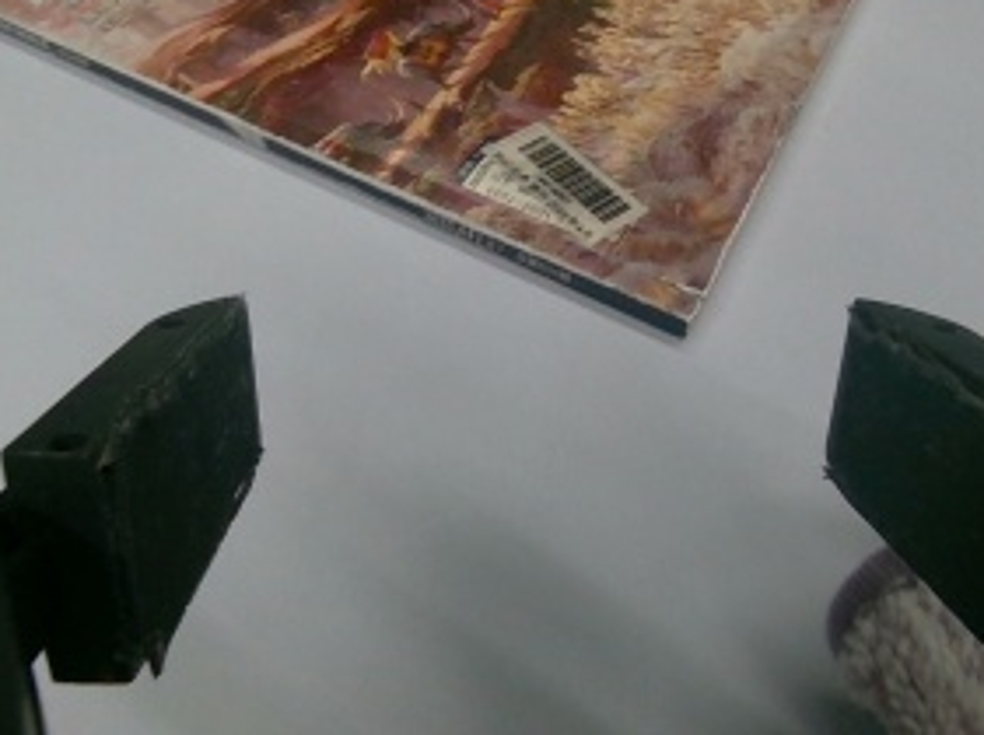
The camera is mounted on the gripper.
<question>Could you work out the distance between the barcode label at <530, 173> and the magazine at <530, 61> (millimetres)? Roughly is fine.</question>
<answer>Looks like 45 mm.</answer>
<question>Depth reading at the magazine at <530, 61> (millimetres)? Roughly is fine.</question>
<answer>Estimated at 210 mm.</answer>
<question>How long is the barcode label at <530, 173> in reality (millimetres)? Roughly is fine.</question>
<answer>41 mm, roughly.</answer>
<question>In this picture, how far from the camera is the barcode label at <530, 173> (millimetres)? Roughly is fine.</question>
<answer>Approximately 183 mm.</answer>
